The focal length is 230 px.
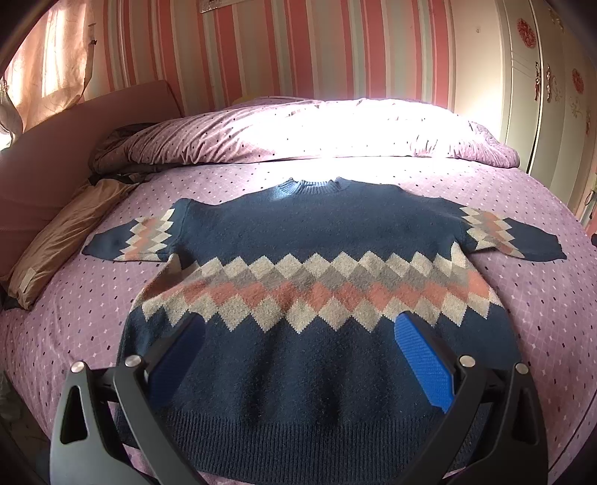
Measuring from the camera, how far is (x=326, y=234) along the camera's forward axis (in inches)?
16.07

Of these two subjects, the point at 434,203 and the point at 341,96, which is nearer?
the point at 434,203

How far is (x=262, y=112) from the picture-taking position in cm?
76.1

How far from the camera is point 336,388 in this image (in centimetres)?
20.1

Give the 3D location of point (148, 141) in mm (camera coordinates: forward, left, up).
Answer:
(758, 649, 447)

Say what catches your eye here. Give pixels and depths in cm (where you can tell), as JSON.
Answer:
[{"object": "small navy sweater", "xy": [299, 231], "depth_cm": 42.0}, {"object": "tan garment", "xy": [63, 239]}, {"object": "bunched duvet", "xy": [336, 131], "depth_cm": 70.6}]

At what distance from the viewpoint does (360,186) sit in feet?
1.731

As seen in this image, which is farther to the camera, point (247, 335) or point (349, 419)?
point (247, 335)

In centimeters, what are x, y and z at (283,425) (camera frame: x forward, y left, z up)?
(17.4, 1.5, -17.6)

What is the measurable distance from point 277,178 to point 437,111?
33.92 inches

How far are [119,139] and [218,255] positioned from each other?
1074mm

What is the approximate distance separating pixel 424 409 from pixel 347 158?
0.722 meters

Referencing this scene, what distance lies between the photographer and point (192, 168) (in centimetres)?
81.6

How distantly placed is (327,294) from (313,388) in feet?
0.440

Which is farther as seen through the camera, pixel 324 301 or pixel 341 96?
pixel 341 96

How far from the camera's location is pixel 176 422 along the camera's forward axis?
16.6 cm

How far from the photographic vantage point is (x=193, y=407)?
0.612ft

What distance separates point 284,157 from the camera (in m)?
0.744
